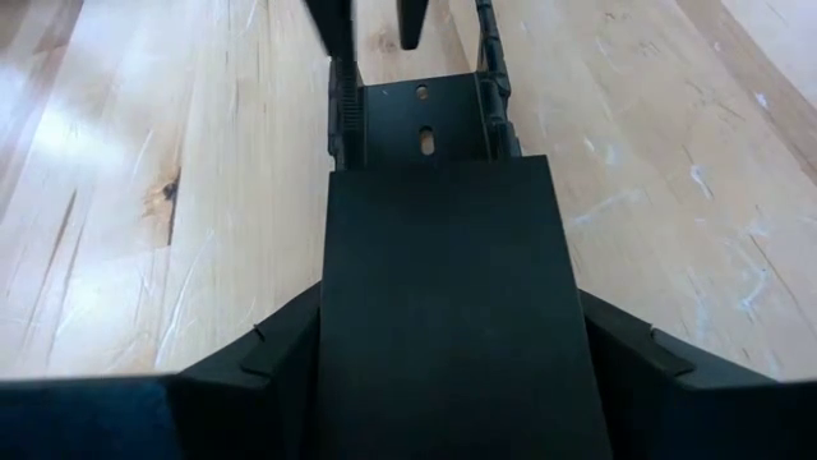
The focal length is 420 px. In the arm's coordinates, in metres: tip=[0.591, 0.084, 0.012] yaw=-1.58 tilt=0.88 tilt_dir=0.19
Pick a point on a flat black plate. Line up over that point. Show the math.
Flat black plate: at (439, 256)
Going straight down, the gripper lands at: (446, 299)
Offset right in the picture ≈ 0.003 m
Offset up in the picture ≈ -0.001 m
Picture right, in the arm's axes = (cos(yaw), sin(yaw)) = (cos(-1.58), sin(-1.58)) = (-0.009, -1.000)
Picture up, in the arm's axes = (-sin(yaw), cos(yaw)) = (1.000, -0.009)
Move = offset right × picture right + offset up × picture up = 0.003 × (-0.009, -1.000) + (-0.001) × (1.000, -0.009) = (-0.001, -0.003) m
Goal = tip + move = (0.591, 0.084) + (-0.001, -0.003) = (0.590, 0.081) m
Distance to move = √((-0.001)² + (-0.003)²) = 0.003 m
Lined up before moving (within 0.02 m)? 0.003 < 0.02, so yes
